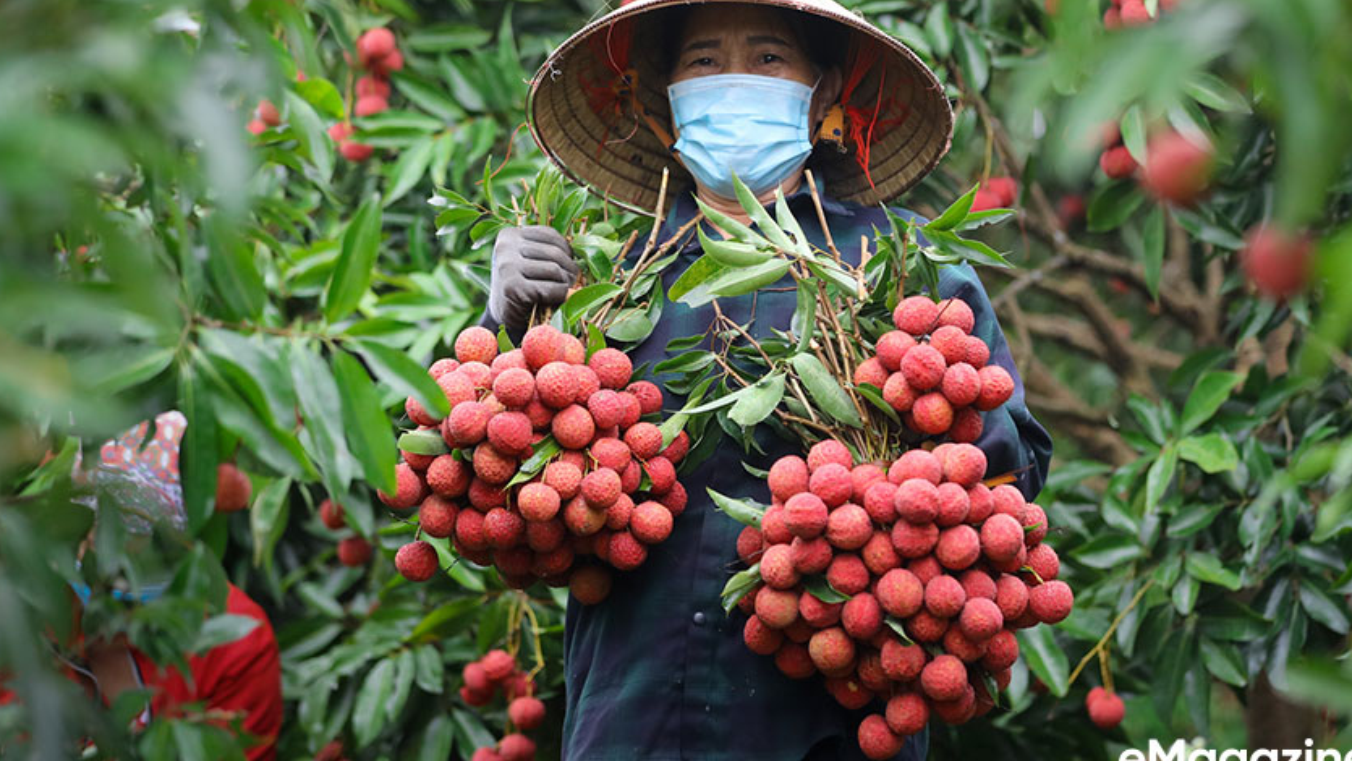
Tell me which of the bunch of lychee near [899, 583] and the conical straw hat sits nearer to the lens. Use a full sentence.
Looking at the bunch of lychee near [899, 583] and the conical straw hat, the camera sits closer to the bunch of lychee.
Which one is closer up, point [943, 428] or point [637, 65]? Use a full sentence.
Between point [943, 428] and point [637, 65], the one closer to the camera is point [943, 428].
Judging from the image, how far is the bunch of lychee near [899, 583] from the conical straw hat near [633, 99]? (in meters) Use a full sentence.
The distance separating the bunch of lychee near [899, 583] and the conical straw hat near [633, 99] is roughly 0.71 m.
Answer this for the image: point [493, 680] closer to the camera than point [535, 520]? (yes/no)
No
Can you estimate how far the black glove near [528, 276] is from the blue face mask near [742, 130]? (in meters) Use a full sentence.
A string stretched from the blue face mask near [742, 130] to the black glove near [528, 276] would measure 0.27 m.
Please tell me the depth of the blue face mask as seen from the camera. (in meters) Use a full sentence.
The blue face mask appears at a camera distance of 2.33 m.
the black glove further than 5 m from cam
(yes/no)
No
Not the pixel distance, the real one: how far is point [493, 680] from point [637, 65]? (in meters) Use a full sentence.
The actual distance between point [493, 680] and point [637, 65] is close to 0.78 m.
